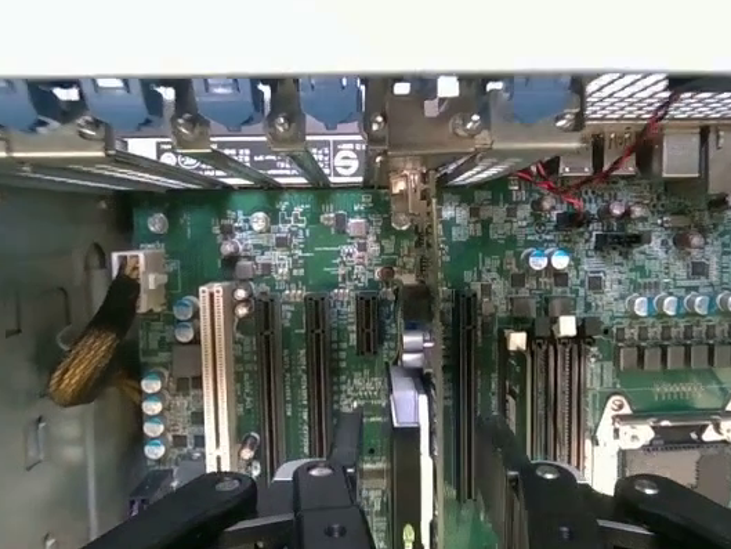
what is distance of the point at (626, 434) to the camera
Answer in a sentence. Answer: The point at (626, 434) is at a depth of 22.8 centimeters.
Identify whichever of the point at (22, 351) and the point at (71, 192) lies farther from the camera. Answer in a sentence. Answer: When the point at (22, 351) and the point at (71, 192) are compared by camera distance, the farther is the point at (71, 192).
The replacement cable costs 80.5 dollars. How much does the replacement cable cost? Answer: 80.5 dollars
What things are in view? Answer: Green circuit board, slots, capacitors, cables, metal case, black gripper
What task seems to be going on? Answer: A robot seems to be working on the cards or slots inside an open computer.
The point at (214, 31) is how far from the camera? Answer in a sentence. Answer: In camera coordinates, the point at (214, 31) has a depth of 7.3 centimeters.
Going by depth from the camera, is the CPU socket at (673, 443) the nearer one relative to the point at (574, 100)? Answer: No
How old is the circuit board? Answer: I can't tell its age from the photo.
